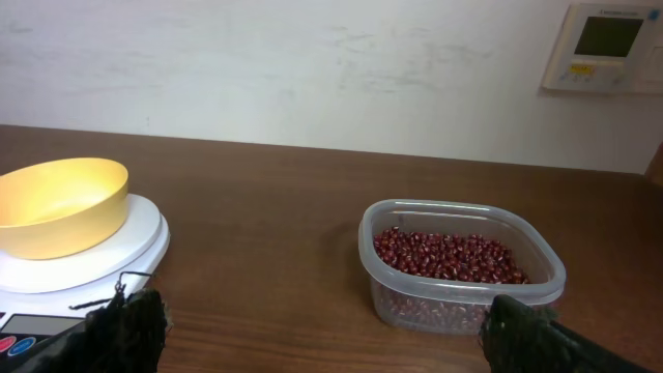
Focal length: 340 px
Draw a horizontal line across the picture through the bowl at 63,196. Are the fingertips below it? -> yes
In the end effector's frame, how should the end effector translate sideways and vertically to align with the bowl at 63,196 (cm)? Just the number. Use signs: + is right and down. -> [-28.0, 8.4]
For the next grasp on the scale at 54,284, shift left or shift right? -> left
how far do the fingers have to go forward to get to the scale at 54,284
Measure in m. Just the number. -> 0.141
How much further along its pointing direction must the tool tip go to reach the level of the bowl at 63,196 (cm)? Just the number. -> 24.0
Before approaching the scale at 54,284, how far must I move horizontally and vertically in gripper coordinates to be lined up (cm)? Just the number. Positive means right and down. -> [-22.5, 11.5]
